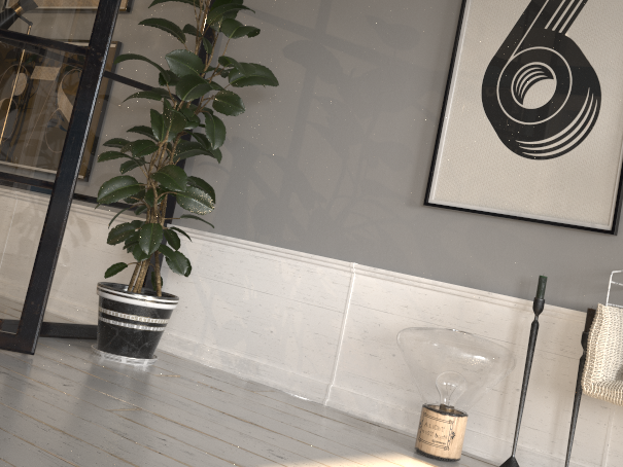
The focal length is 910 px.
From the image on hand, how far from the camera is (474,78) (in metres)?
3.68

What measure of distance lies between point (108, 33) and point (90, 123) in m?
0.37

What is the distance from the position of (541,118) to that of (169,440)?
71.2 inches

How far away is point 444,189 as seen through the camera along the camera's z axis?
3698 millimetres

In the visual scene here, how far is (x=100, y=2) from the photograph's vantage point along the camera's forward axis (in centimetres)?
365

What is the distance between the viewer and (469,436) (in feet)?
11.5

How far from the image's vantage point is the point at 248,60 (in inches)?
177

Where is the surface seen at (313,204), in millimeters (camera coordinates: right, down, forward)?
(10, -134, 4131)

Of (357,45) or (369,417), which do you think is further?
(357,45)

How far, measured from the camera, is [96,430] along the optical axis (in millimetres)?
2721

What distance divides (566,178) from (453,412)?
3.13ft

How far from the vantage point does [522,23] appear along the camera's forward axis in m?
3.57

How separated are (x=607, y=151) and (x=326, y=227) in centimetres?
130

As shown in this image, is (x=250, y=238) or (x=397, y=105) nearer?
(x=397, y=105)

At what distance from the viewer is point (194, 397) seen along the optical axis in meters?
3.50

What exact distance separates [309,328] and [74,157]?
124 centimetres

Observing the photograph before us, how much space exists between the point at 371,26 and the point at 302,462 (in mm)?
2062

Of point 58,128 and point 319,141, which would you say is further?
point 319,141

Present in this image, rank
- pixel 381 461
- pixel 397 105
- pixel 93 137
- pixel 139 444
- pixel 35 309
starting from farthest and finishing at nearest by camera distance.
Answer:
pixel 93 137
pixel 397 105
pixel 35 309
pixel 381 461
pixel 139 444

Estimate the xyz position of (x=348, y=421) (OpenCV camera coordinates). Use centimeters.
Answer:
(15, 72, 365)

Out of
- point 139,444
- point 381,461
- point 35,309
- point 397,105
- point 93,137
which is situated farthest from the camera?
point 93,137

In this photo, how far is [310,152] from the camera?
13.7 ft

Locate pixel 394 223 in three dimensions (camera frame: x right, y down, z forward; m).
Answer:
(0.35, -0.04, 3.85)
